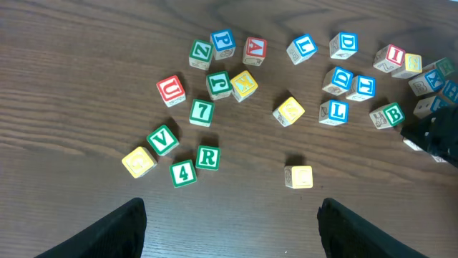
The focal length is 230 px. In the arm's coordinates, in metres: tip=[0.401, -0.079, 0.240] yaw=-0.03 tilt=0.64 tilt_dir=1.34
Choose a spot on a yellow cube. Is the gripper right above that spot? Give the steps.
Yellow cube: at (298, 173)
Going straight down, the gripper lands at: (203, 181)
Offset right in the picture ≈ 0.130 m
Offset up in the picture ≈ 0.013 m
Picture right, in the arm's axes = (cos(yaw), sin(yaw)) = (cos(-0.03), sin(-0.03)) = (1.000, -0.030)
Picture up, in the arm's axes = (-sin(yaw), cos(yaw)) = (0.030, 1.000)
Move = offset right · picture right + offset up · picture up = 0.130 · (1.000, -0.030) + 0.013 · (0.030, 1.000) = (0.130, 0.009) m
Target = tip + move = (0.401, -0.079) + (0.130, 0.009) = (0.531, -0.070) m
Distance to move = √(0.130² + 0.009²) = 0.130 m
Lined up (within 0.02 m)? 0.130 ≥ 0.02, so no
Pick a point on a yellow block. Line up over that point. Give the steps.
Yellow block: at (244, 83)
Going straight down, the gripper lands at: (203, 181)
Offset right in the picture ≈ 0.052 m
Offset up in the picture ≈ 0.138 m
Picture right, in the arm's axes = (cos(yaw), sin(yaw)) = (cos(-0.03), sin(-0.03)) = (1.000, -0.030)
Picture up, in the arm's axes = (-sin(yaw), cos(yaw)) = (0.030, 1.000)
Move = offset right · picture right + offset up · picture up = 0.052 · (1.000, -0.030) + 0.138 · (0.030, 1.000) = (0.056, 0.136) m
Target = tip + move = (0.401, -0.079) + (0.056, 0.136) = (0.457, 0.057) m
Distance to move = √(0.056² + 0.136²) = 0.147 m
Already lined up (within 0.02 m)? 0.147 ≥ 0.02, so no
